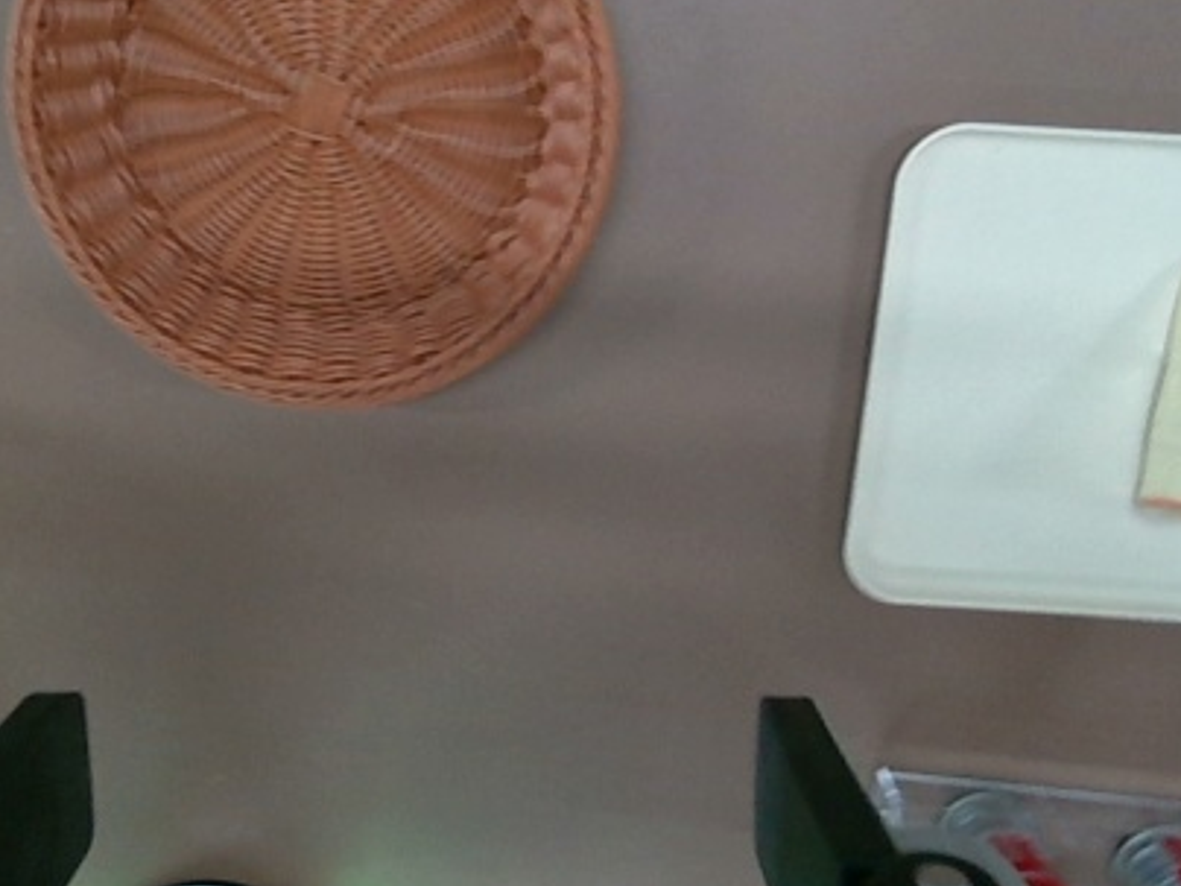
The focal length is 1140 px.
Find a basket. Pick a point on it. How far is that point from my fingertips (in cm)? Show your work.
Where the fingertips would meet: at (432, 712), depth ≈ 16.3 cm
Basket: at (317, 86), depth ≈ 57.2 cm
Forward = object depth − fingertip depth = 57.2 − 16.3 = 40.9 cm
Right of the fingertips ≈ -8.9 cm
Down from the fingertips ≈ -18.5 cm
Total distance = √(forward² + right² + down²) = √(40.9² + (-8.9)² + (-18.5)²) = 45.8 cm
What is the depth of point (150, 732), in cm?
70.1
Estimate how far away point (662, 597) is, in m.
0.66
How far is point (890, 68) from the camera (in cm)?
56.8
